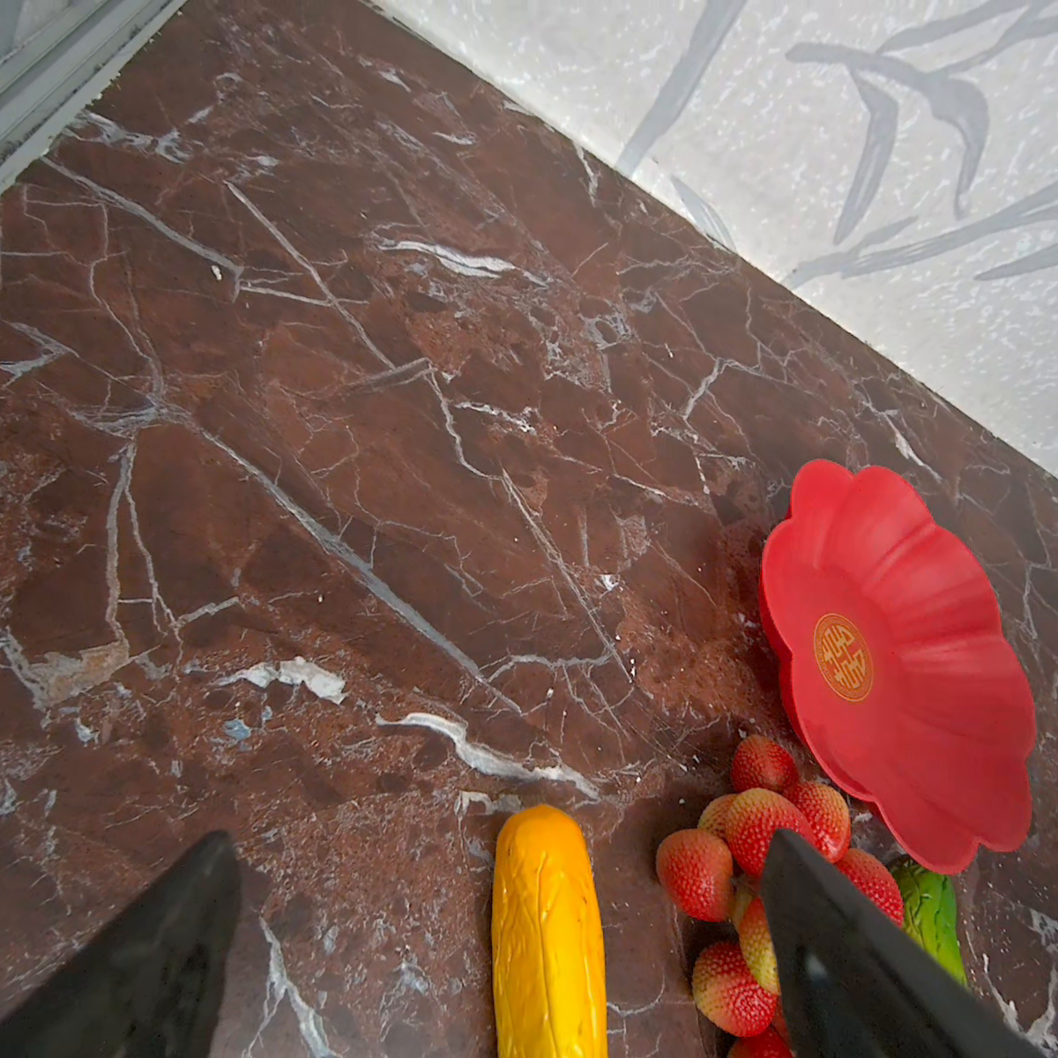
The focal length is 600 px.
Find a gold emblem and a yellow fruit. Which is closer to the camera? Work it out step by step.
Gold emblem: pixel (840, 648), depth ≈ 43.7 cm
Yellow fruit: pixel (546, 920), depth ≈ 24.9 cm
Compare the depths: 24.9 < 43.7
Closer to the camera: yellow fruit
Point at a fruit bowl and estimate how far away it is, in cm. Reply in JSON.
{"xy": [911, 711], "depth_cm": 44.4}
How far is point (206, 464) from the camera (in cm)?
29.3
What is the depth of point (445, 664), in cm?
31.0
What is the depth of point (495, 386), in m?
0.387
